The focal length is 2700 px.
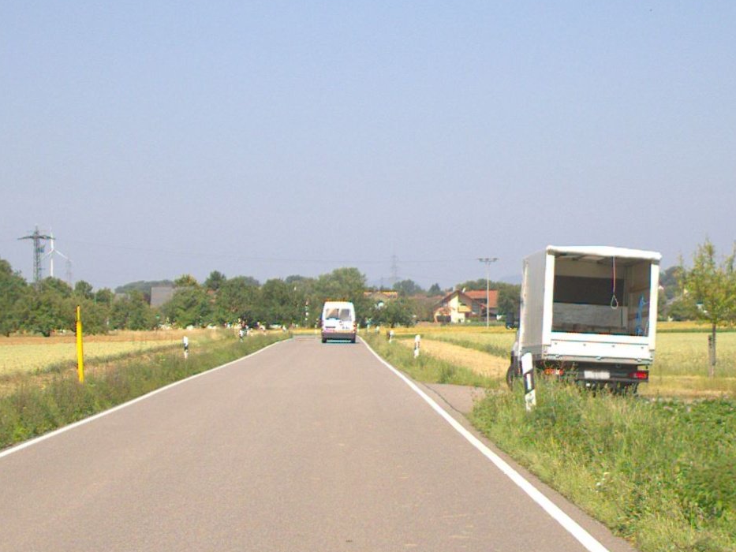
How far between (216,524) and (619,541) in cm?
296

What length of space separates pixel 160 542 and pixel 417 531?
1816mm

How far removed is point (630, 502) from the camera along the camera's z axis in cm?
1989

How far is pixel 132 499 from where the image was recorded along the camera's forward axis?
21.6 m

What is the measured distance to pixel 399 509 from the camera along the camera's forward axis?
20085mm

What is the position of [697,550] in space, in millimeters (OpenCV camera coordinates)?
(1930, 1591, 15770)

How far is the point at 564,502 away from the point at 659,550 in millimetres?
4252

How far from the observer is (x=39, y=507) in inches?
827

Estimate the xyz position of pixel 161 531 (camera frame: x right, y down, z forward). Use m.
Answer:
(-1.38, 1.70, 18.05)

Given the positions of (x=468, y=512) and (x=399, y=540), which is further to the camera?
(x=468, y=512)

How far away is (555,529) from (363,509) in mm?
2014

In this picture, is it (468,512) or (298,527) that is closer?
(298,527)

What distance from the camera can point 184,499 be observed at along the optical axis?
70.2 feet

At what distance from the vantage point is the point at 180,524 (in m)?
18.8

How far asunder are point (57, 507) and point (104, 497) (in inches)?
37.7

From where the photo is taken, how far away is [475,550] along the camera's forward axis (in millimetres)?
16761

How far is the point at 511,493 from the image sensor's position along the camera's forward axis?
2223 cm

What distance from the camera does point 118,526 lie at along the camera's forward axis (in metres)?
19.0

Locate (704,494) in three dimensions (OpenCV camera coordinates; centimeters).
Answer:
(238, 154, 1909)

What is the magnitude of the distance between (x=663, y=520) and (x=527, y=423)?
14.3 meters
